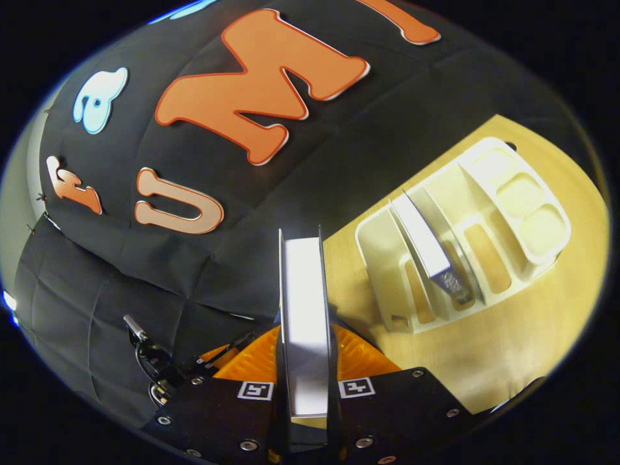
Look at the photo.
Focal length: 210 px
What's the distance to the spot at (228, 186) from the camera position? Roughly 486 mm
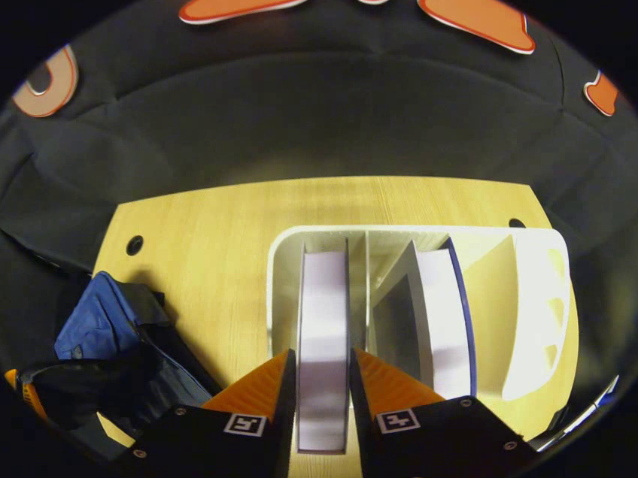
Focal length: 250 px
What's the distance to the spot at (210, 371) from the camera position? Roughly 303 mm
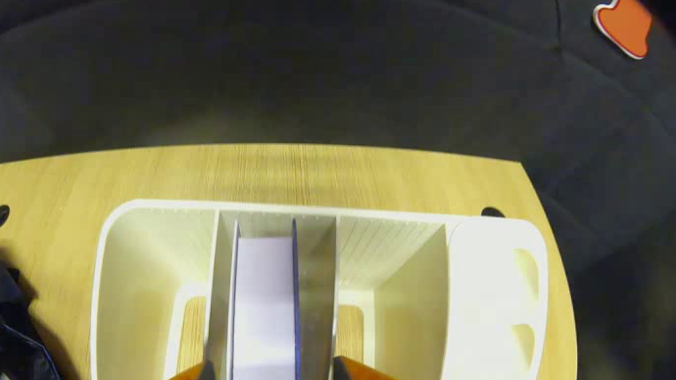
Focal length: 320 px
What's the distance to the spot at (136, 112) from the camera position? Roughly 343 mm
